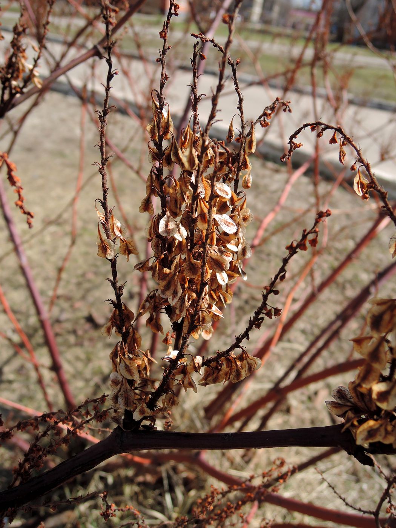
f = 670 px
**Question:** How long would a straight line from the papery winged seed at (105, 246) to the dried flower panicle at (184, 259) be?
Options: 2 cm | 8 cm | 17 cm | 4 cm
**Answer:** 2 cm

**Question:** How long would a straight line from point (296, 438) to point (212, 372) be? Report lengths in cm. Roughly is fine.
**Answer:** 3 cm

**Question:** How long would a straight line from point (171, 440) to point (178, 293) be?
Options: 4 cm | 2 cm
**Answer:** 4 cm

